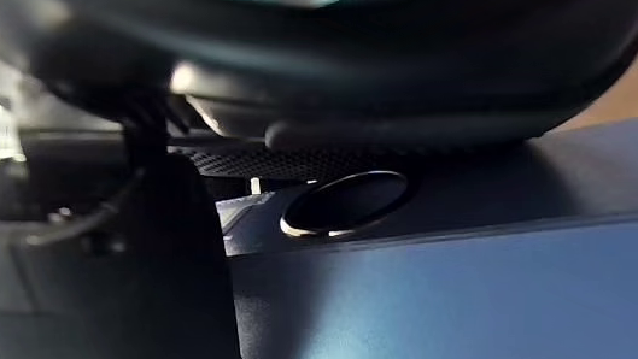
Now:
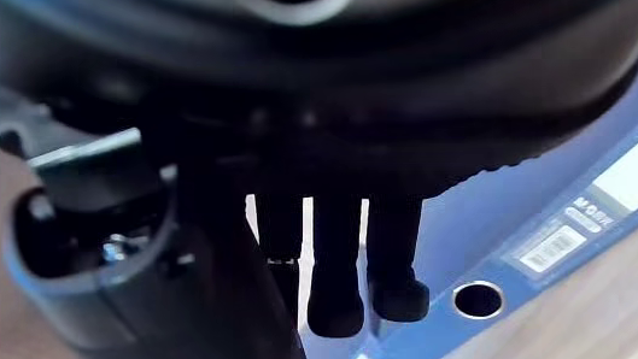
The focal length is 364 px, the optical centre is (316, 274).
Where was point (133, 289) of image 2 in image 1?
on the gripper
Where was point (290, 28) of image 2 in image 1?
on the gripper
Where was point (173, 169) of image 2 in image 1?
moved
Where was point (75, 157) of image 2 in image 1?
moved
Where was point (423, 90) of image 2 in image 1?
on the gripper
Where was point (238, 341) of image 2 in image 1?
on the gripper
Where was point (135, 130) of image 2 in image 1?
moved
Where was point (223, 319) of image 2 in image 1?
on the gripper
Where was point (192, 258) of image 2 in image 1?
on the gripper
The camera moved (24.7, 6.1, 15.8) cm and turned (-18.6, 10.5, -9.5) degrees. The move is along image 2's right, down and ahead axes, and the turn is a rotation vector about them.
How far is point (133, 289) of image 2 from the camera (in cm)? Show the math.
Match in image 1: it moves with the camera, so can't triangulate
Depth by eye ≈ 5.3 cm
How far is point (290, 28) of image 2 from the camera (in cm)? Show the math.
Match in image 1: it moves with the camera, so can't triangulate
Depth by eye ≈ 4.4 cm
